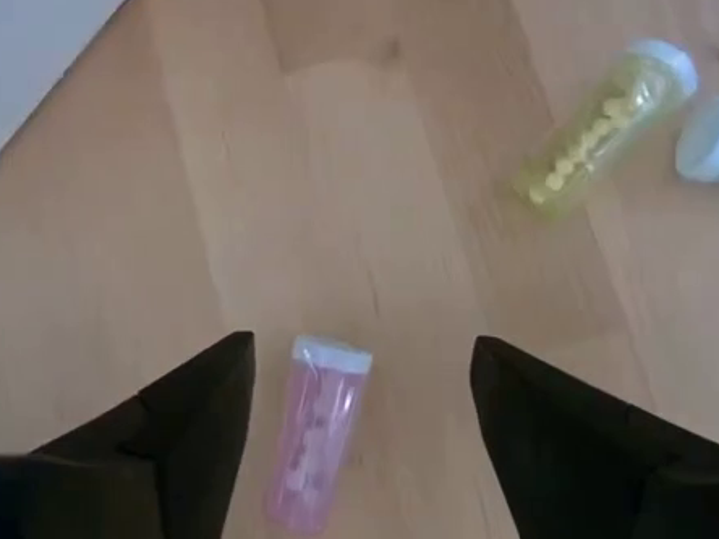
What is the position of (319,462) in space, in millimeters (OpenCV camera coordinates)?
(-14, 68, 184)

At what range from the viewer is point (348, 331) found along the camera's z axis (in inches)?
7.70

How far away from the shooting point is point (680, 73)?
0.587 feet

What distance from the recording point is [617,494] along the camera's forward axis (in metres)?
0.065

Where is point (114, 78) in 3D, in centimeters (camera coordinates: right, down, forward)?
(-10.3, -8.0, 21.2)

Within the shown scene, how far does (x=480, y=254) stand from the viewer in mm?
198

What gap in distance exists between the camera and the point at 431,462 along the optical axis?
18.9 centimetres

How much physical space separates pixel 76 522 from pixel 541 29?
222 mm

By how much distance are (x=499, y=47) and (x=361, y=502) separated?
0.587 ft

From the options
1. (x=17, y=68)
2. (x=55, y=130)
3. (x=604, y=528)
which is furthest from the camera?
(x=55, y=130)

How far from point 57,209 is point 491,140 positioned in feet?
0.576

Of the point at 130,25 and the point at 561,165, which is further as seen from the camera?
the point at 130,25

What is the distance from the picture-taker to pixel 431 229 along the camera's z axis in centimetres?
19.9

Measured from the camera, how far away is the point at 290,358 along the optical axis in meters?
0.195

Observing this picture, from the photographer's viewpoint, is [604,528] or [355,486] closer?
[604,528]

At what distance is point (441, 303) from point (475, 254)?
2.2 cm

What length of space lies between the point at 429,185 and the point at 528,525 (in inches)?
5.39

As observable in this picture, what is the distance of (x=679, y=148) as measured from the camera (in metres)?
0.197

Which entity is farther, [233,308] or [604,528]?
[233,308]

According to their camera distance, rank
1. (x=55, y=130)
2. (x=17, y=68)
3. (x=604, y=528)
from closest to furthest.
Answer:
(x=604, y=528) → (x=17, y=68) → (x=55, y=130)

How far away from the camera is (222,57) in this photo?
8.32 inches

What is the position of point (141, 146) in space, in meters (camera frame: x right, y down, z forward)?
(-0.089, -0.050, 0.208)

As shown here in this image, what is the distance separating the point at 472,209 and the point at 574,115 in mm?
50
